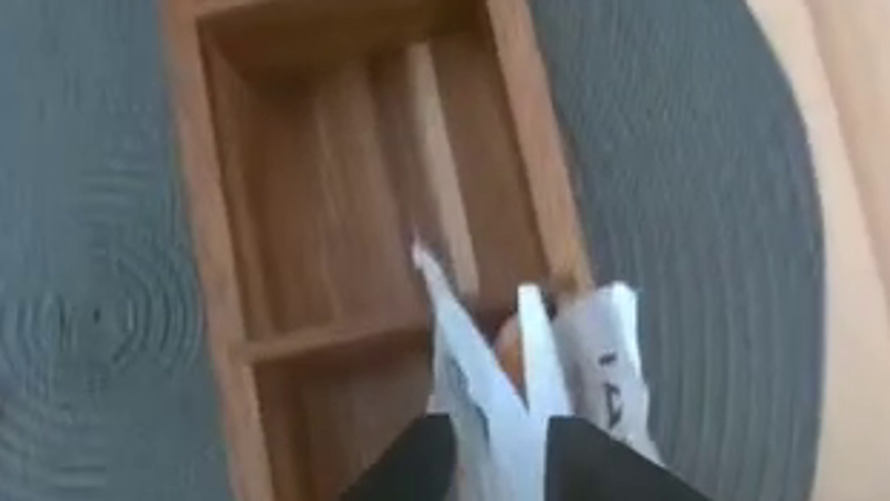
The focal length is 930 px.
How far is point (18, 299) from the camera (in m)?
0.248
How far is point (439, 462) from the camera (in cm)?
9.0
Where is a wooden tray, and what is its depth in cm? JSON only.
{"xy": [353, 58], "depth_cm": 23.6}
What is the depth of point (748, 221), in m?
0.229
